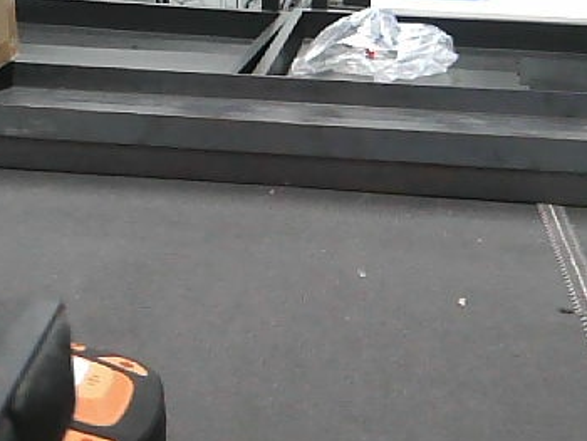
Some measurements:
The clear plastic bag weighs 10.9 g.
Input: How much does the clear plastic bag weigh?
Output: The clear plastic bag weighs 10.9 g.
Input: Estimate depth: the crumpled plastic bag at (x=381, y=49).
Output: 156.7 centimetres.
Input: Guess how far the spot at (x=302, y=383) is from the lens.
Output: 62.4 centimetres.
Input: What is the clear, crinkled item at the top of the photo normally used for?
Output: Holding or wrapping things
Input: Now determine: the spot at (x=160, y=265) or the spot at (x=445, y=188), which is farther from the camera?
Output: The spot at (x=445, y=188).
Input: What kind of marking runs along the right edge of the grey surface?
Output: A pale, zipper-like toothed strip
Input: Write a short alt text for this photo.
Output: A dark grey surface with a black metal frame behind it and an orange and black object in the lower left corner.
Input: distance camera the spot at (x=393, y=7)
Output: 195.0 centimetres.
